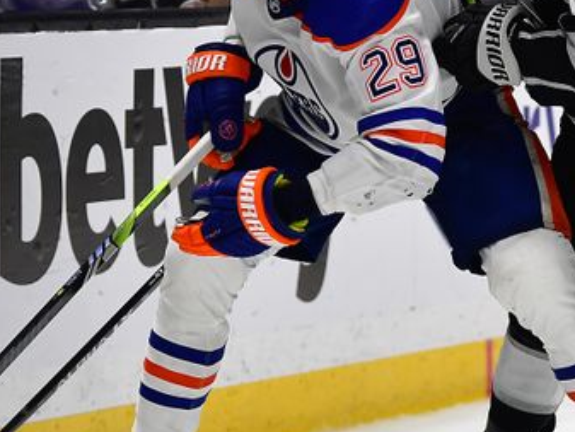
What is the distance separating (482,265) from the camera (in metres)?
7.71

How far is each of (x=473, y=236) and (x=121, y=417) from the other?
6.56 feet

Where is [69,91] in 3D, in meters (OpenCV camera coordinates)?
(-0.42, -0.24, 9.09)

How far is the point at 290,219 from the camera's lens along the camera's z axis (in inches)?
284

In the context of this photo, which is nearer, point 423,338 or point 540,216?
point 540,216

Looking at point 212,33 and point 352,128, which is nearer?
point 352,128

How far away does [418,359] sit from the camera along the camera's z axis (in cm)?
1084

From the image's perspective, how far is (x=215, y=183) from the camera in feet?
24.0

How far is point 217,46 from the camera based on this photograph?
25.8ft

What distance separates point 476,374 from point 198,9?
1.55 m

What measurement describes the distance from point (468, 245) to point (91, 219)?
1.73 metres

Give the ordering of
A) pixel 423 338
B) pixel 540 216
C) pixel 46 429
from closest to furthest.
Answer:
pixel 540 216, pixel 46 429, pixel 423 338

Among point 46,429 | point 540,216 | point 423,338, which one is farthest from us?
point 423,338

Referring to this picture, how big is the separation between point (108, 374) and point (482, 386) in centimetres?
201

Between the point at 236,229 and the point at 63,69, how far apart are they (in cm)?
188

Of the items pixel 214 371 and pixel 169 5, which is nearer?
pixel 214 371

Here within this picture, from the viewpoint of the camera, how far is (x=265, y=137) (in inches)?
311

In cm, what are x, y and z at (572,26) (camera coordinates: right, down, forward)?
(43, -29, 716)

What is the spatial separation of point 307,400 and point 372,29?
3.16 meters

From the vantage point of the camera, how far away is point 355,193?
7130 mm

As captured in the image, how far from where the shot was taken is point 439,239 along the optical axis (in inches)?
431

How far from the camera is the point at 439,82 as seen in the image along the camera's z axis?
737cm

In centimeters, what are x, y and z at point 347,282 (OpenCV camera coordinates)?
(13, 15, 1047)
